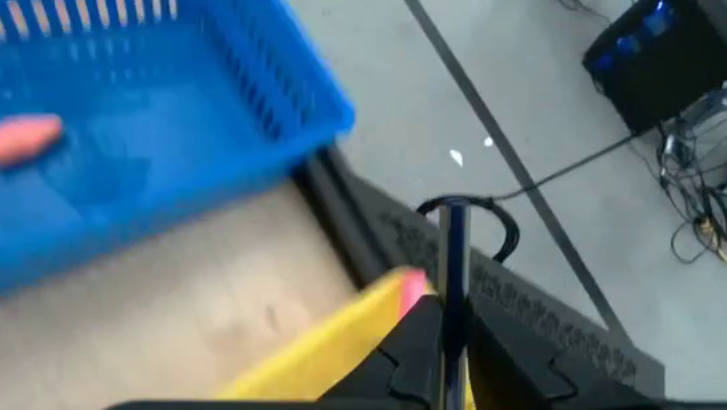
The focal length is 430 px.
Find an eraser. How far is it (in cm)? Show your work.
Pixel: (19, 139)
Edges: (14, 117), (27, 159)
Size in the image = sqrt((27 - 14)**2 + (159 - 117)**2) = 44 px
Actual size ~ 1.5 cm
Distance = focal length * actual size / size in the image = 430 * 1.5 / 44 = 14.7 cm
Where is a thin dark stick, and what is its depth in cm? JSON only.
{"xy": [450, 249], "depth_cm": 10.1}
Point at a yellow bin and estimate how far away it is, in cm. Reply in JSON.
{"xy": [340, 343], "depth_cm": 13.3}
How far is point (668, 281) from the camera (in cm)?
173.9
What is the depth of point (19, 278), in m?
0.128
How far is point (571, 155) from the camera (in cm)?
172.5
